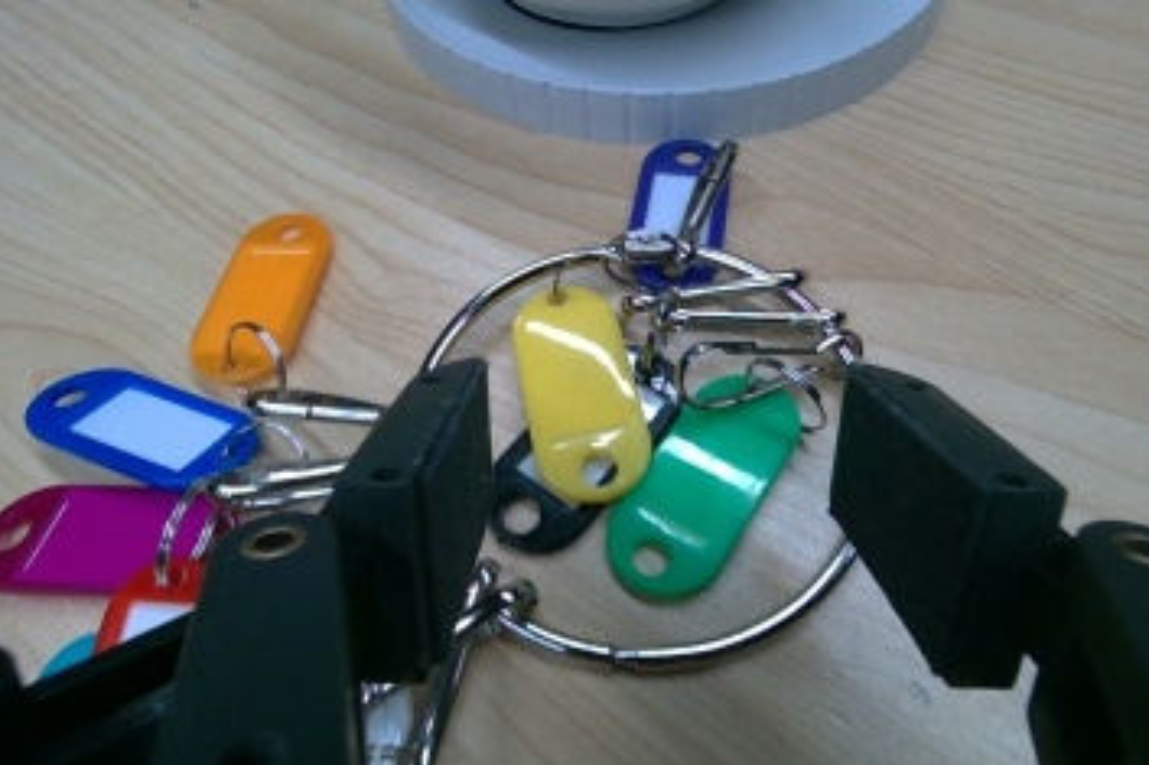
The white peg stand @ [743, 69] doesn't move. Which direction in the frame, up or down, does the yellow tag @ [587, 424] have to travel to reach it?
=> up
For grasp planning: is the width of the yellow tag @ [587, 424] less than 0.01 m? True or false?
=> false
